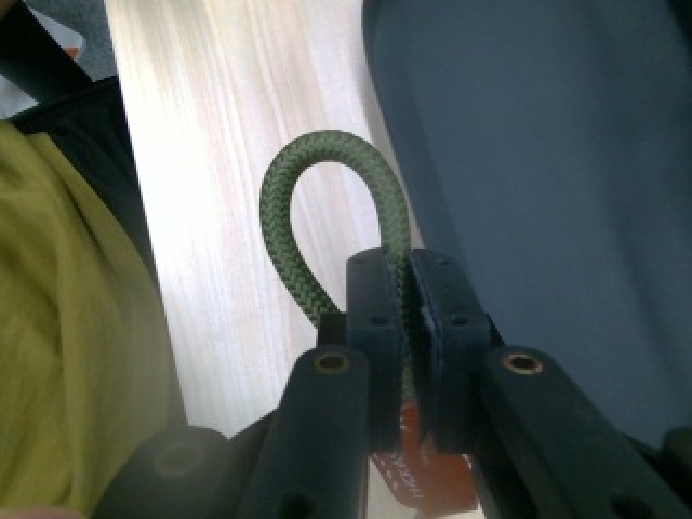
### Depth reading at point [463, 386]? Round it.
0.08 m

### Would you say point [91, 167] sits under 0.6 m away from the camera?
Yes

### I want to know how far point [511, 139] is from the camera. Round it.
0.23 m

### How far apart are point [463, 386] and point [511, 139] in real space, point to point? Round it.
0.18 m

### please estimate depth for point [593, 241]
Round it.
0.22 m

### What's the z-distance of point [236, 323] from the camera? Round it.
0.24 m

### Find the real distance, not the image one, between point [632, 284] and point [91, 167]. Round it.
0.35 m

